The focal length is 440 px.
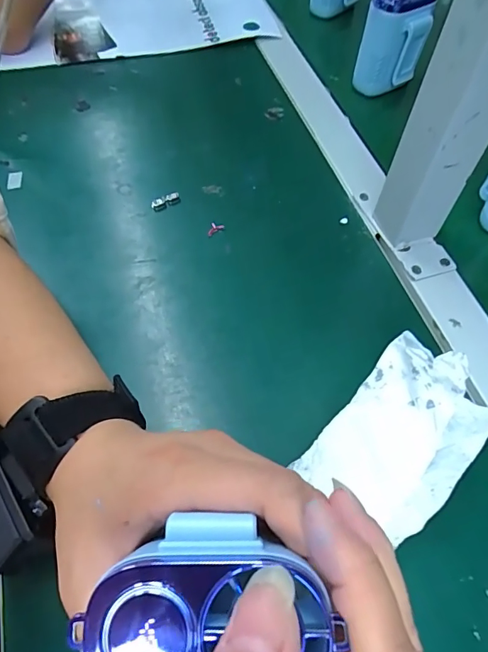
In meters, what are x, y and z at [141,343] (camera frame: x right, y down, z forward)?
(-0.071, 0.013, 0.302)

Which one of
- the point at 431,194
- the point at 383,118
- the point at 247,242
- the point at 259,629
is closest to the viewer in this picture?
the point at 259,629

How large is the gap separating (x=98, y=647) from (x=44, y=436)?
4.00 inches

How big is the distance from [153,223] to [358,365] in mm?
201

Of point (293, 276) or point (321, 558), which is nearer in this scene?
point (321, 558)

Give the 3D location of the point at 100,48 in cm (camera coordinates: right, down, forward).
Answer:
(-16.7, -31.6, 52.8)

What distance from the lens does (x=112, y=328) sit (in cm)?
31.0

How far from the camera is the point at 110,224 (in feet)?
1.209

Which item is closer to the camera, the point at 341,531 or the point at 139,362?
the point at 341,531

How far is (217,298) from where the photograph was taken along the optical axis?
32.7 cm

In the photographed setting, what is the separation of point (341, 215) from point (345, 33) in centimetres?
36.6

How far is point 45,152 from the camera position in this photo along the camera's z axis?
1.370ft

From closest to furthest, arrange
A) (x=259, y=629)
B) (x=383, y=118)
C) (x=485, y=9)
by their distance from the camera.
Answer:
(x=259, y=629) → (x=485, y=9) → (x=383, y=118)

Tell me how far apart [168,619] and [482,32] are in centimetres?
29.4

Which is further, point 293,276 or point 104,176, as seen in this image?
point 104,176

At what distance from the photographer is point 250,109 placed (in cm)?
46.5

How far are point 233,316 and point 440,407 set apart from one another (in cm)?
14.7

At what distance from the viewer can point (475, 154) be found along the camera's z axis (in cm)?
29.9

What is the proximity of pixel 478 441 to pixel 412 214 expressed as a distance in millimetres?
165

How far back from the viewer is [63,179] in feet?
1.309

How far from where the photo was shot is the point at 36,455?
0.629 feet

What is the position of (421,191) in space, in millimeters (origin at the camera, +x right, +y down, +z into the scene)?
(121, -91, 316)

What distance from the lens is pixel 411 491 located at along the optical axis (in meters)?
0.245
